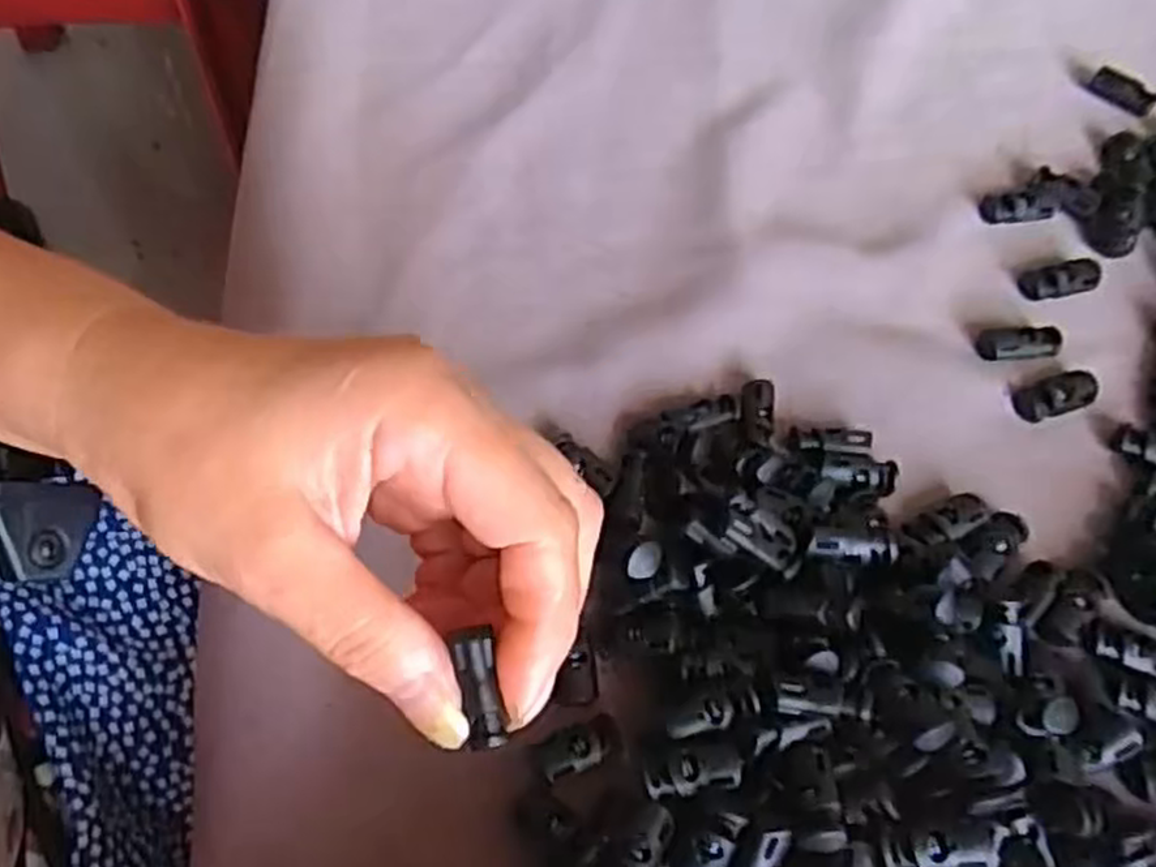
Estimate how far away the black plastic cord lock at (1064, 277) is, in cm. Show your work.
Edge pixels: (1016, 287), (1102, 273)
True span ≈ 3.4 cm
Apparent span = √((1102 − 1016)² + (287 − 273)²) = 87 px
Focal length ≈ 950 px
Depth = focal length × true span ÷ apparent span = 950 × 3.4 ÷ 87 = 37.1 cm
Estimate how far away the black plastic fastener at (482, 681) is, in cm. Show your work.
Edge pixels: (468, 628), (489, 749)
True span ≈ 2.7 cm
Apparent span = √((489 − 468)² + (749 − 628)²) = 123 px
Depth = focal length × true span ÷ apparent span = 950 × 2.7 ÷ 123 = 20.9 cm
